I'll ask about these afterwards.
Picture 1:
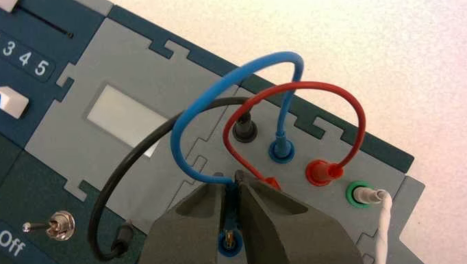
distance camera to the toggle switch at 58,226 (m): 0.159
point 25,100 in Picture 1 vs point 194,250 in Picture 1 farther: point 25,100 in Picture 1
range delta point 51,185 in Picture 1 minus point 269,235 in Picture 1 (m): 0.083
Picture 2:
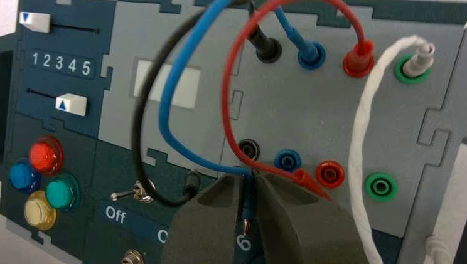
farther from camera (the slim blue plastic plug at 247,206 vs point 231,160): point 231,160
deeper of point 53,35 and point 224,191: point 53,35
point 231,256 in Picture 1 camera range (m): 0.154
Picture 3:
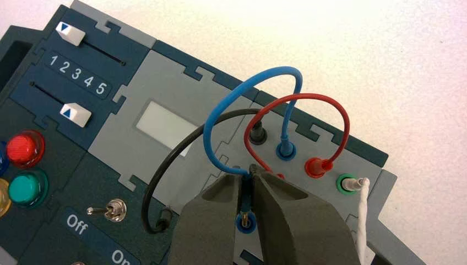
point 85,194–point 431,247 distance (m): 0.309
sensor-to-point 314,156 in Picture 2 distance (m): 0.139
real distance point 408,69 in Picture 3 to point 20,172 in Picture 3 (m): 0.380
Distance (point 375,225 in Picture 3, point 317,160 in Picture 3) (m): 0.054
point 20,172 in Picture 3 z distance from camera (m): 0.192
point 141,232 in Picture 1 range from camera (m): 0.160
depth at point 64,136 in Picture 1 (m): 0.172
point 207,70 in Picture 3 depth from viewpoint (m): 0.186
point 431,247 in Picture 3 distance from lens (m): 0.216
